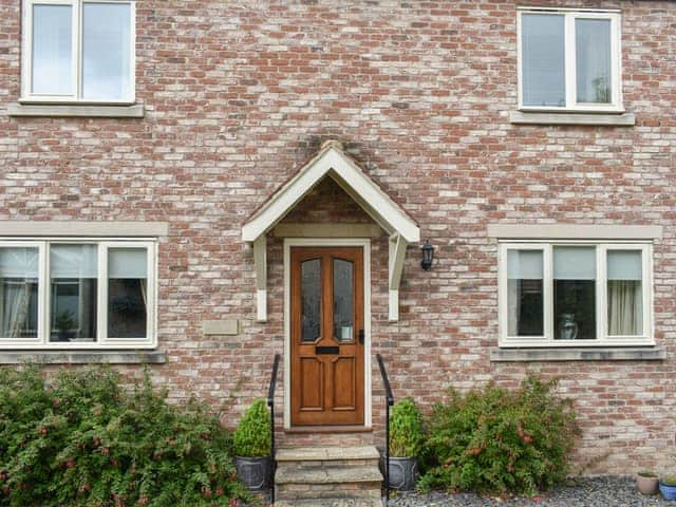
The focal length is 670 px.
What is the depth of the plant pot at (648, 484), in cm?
809.4
